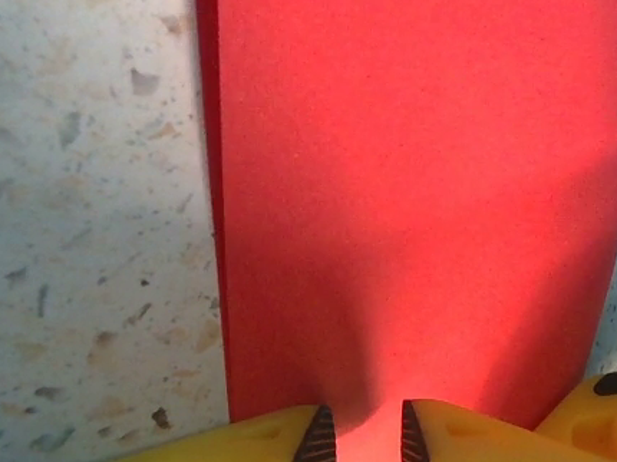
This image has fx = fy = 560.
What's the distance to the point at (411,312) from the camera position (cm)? 9.8
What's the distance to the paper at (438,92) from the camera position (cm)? 8.7
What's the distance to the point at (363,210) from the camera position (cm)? 8.5
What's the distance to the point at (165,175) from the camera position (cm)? 6.6
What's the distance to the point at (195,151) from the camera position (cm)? 6.8
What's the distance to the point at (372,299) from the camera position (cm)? 9.2
